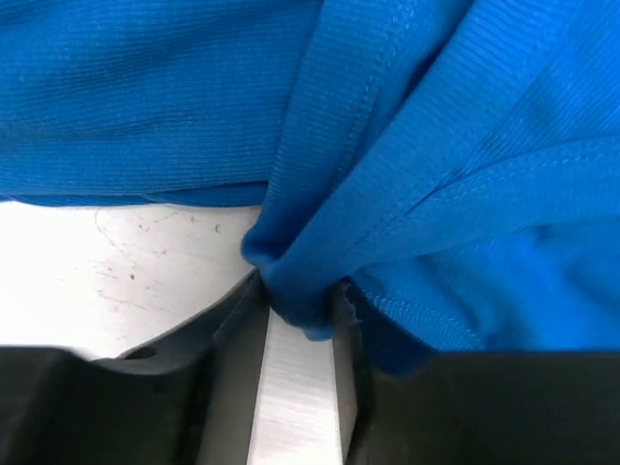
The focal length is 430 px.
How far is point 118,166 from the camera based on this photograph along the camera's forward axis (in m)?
0.13

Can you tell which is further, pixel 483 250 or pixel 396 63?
pixel 483 250

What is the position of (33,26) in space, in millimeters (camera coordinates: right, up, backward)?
(-70, 52, -109)

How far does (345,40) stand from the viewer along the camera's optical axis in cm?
10.8

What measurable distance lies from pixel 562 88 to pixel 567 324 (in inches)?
3.10

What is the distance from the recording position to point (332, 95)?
4.44 inches

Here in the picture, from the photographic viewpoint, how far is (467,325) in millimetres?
146

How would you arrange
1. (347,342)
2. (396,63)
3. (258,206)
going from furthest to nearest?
(258,206), (396,63), (347,342)

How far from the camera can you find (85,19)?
0.10 m

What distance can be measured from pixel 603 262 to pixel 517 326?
0.108 feet

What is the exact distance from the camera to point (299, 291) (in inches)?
5.40

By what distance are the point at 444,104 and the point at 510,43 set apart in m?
0.02

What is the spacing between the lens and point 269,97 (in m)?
0.12

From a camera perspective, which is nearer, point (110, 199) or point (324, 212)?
point (324, 212)

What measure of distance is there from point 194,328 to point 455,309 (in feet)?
0.30

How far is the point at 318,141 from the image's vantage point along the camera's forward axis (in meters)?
0.12

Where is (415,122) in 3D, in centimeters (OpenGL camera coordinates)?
(2.7, 2.9, -11.0)

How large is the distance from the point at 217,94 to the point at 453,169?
0.07 metres

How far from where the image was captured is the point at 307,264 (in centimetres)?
12.9

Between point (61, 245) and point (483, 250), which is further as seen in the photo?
point (61, 245)

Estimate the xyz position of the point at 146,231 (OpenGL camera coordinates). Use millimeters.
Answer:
(-61, 0, -161)

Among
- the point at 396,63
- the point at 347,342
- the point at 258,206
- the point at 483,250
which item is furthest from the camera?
the point at 258,206
